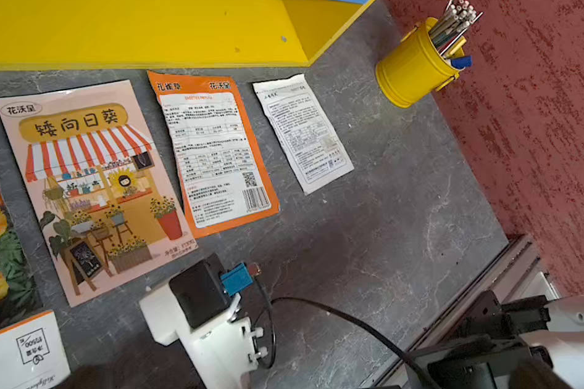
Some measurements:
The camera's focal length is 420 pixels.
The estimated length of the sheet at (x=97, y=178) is 17.2 centimeters.
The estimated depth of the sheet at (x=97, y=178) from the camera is 36.9 centimeters.
